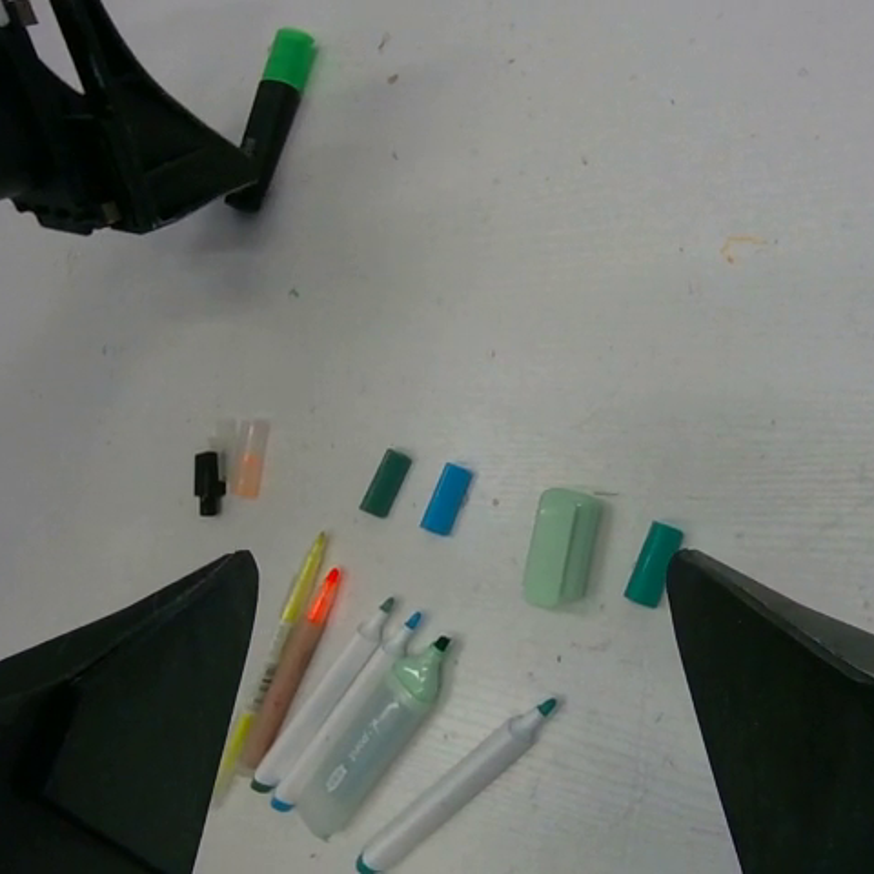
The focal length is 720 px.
The lateral correction needed for the green cap @ (294, 50) is to the left.
The blue cap @ (450, 490) is located 6 in from the end effector's fingertips.
Along where the gripper points, the separation between its tips and the green cap @ (294, 50) is 14 in.
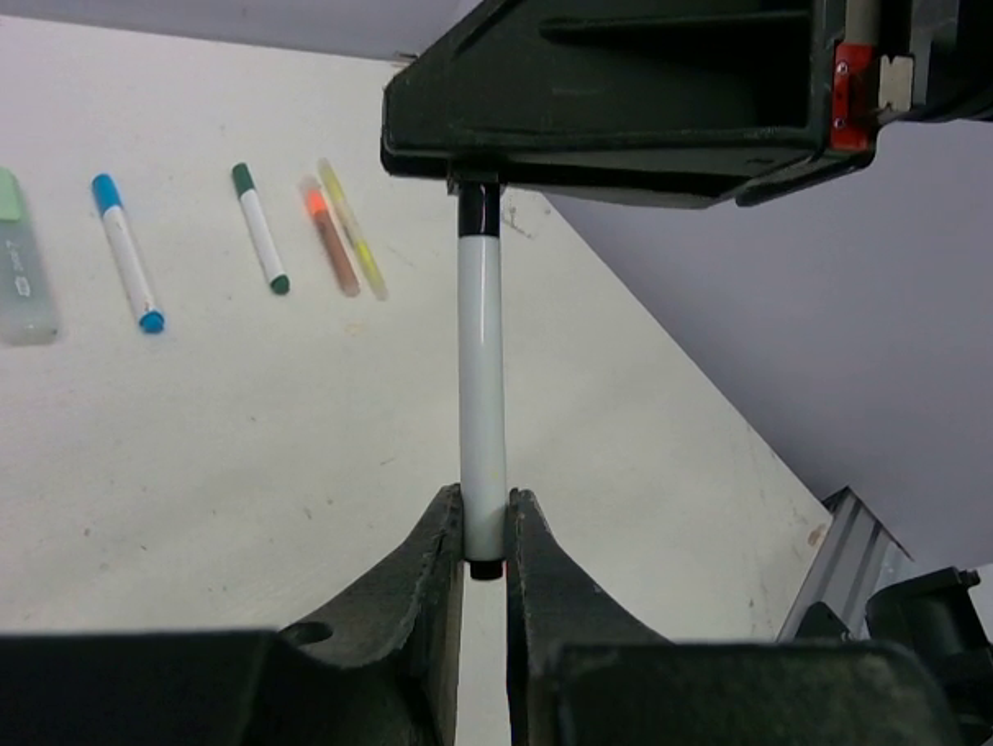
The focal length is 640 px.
The lateral correction needed for the marker @ (110, 209) is to the left.
Along where the gripper points, the separation between its tips and the marker @ (110, 209) is 11 in.
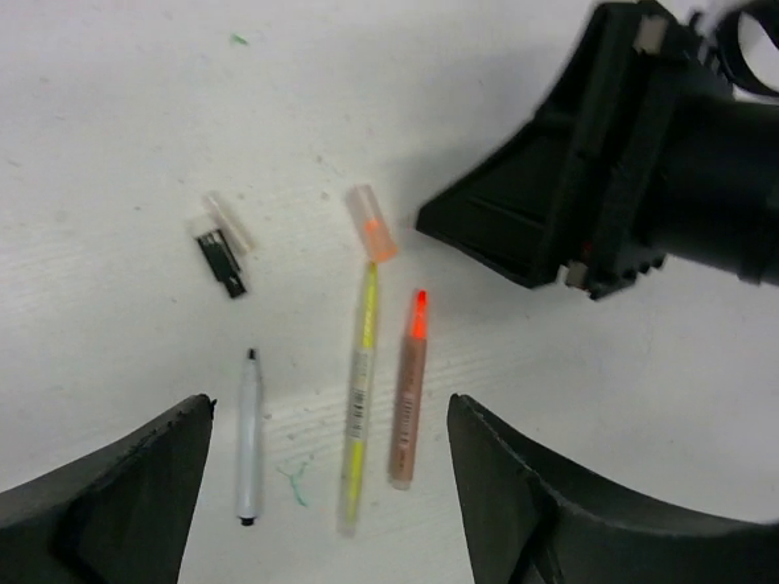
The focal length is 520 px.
The lateral correction needed for the white marker @ (248, 460) is to the left.
Along where the gripper points, the separation between its tips and the yellow pen @ (363, 349) is 4 in.
